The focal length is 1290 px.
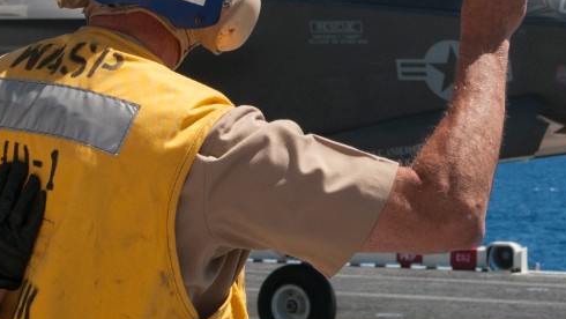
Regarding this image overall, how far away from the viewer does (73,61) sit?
2.47 metres

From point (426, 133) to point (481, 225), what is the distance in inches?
273

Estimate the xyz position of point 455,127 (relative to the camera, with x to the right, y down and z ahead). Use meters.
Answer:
(0.31, -0.06, 2.32)

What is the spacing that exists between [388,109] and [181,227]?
7164mm

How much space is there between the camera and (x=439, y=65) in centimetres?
918

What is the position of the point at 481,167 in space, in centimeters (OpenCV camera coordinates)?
(35, 1, 229)

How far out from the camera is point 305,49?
954cm

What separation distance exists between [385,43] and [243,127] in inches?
281

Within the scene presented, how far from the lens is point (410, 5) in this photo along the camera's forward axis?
925 cm

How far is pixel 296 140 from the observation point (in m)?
2.27

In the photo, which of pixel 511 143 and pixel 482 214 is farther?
pixel 511 143

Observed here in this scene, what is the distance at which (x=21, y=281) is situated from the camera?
237 centimetres

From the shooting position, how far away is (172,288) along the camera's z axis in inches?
91.3

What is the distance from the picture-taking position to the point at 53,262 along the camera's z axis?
91.8 inches

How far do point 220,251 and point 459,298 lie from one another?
12320 mm

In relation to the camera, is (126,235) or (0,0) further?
(0,0)

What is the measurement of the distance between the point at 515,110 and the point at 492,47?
22.3 feet

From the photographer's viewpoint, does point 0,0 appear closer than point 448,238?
No

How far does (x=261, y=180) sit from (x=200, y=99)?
214 mm

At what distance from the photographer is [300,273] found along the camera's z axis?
1074 centimetres

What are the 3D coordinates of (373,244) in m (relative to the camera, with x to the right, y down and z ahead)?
(0.16, 0.15, 2.27)
